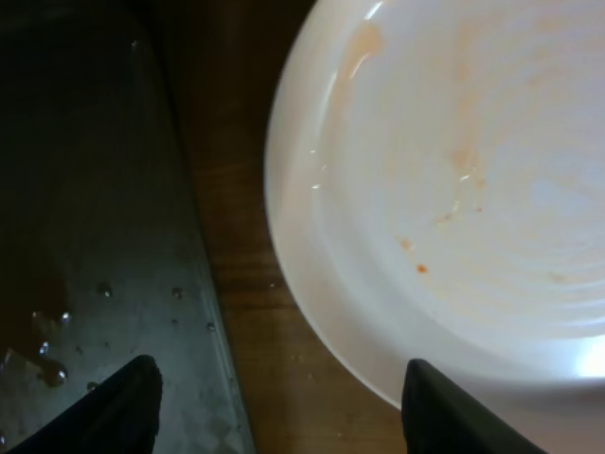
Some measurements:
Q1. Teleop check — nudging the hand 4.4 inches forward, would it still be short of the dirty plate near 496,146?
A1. no

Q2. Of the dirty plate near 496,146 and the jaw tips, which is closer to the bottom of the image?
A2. the jaw tips

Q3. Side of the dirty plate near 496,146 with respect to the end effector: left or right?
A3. right

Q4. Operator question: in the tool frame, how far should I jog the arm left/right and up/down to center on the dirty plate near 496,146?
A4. right 2.8 inches, then up 1.2 inches

